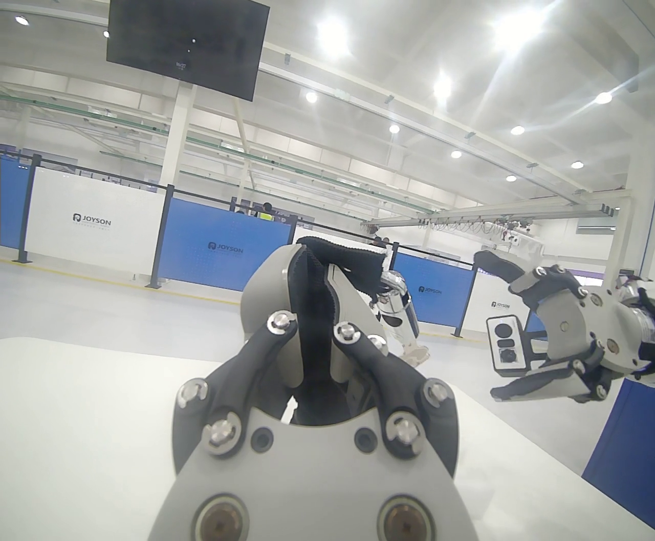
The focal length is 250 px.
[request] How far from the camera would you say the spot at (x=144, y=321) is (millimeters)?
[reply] roughly 1956 millimeters
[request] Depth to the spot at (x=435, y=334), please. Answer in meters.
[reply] roughly 3.472 meters
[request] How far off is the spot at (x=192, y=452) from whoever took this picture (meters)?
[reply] roughly 0.060 meters
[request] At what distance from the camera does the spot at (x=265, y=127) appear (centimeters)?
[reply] roughly 476.7 centimeters
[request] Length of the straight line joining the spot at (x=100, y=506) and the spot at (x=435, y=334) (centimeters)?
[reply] roughly 384.0 centimeters
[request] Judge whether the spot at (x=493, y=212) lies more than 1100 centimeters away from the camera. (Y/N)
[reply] N
